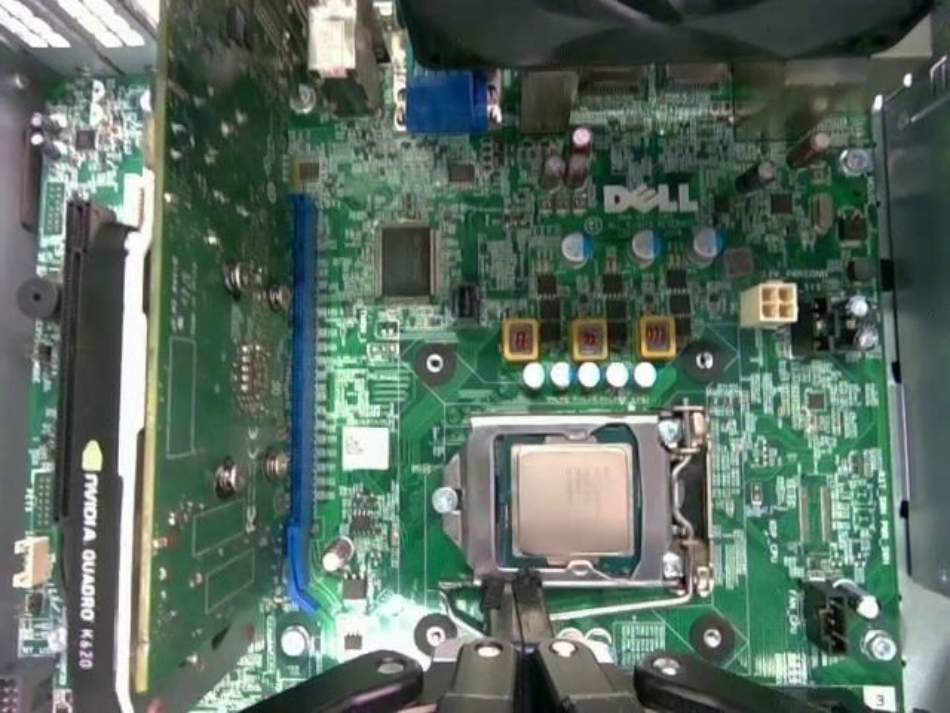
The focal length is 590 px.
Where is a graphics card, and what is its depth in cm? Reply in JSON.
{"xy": [98, 444], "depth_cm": 9.7}
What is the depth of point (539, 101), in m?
0.15
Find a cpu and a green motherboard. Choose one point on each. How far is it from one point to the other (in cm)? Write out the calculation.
Cpu: at (573, 499), depth ≈ 15.6 cm
Green motherboard: at (492, 312), depth ≈ 16.6 cm
Gap in the image plane ≈ 5.5 cm
Depth gap = 16.6 - 15.6 = 1.0 cm
Distance = √(gap in the image plane² + depth gap²) = √(5.5² + 1.0²) = 5.6 cm
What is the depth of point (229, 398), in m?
0.12
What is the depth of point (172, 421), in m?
0.10
